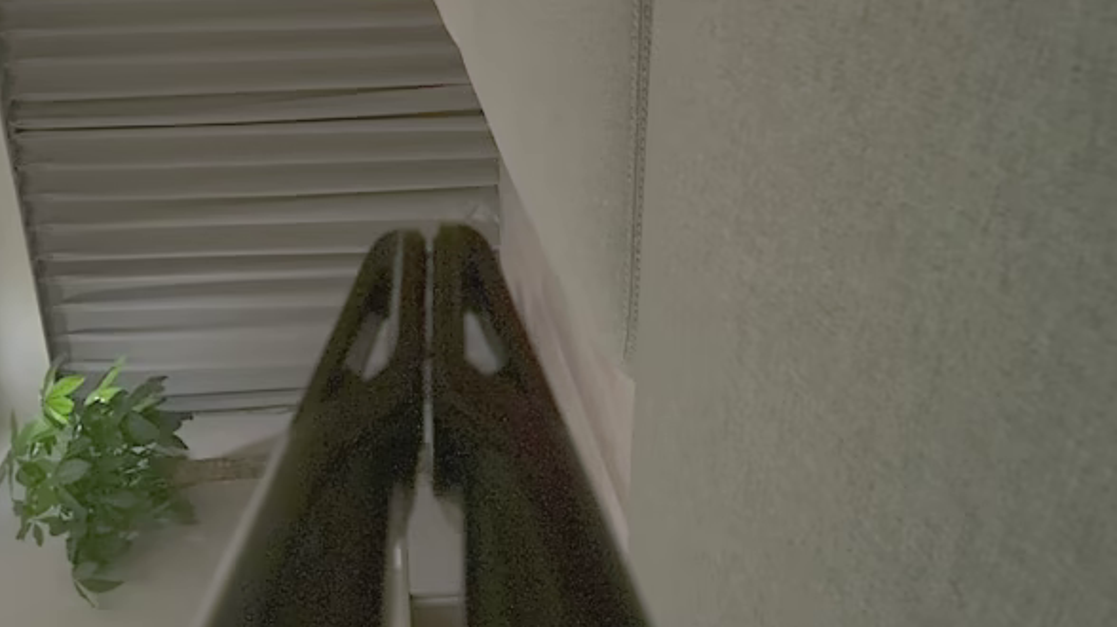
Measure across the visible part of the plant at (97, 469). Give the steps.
Actual span ~ 70.5 cm
Endpoints: (22, 535), (166, 409)
Apparent span = sqrt((166 - 22)**2 + (535 - 409)**2) = 191 px
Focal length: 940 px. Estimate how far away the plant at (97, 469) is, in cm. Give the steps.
Distance = focal length * actual span / apparent span = 940 * 70.5 / 191 = 347.0 cm
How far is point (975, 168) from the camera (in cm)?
17.3
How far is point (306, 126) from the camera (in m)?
3.925
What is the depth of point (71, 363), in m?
4.257
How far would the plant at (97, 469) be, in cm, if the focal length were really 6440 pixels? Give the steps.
Distance = focal length * actual span / apparent span = 6440 * 70.5 / 191 = 2377.1 cm
